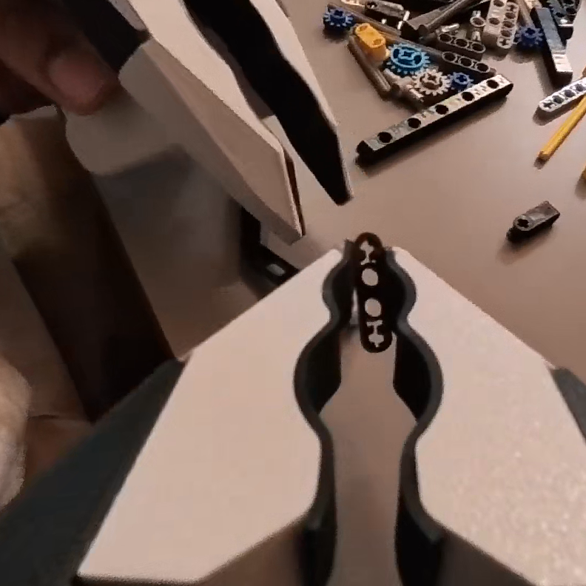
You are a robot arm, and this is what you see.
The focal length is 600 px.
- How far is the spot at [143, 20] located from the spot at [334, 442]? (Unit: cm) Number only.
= 12.7
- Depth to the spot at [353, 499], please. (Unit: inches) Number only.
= 6.9
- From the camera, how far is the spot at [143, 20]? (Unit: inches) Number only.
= 6.0
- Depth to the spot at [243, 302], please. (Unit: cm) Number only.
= 21.0
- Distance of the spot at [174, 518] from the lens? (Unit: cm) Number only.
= 7.3
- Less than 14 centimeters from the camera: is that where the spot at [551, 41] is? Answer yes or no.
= No
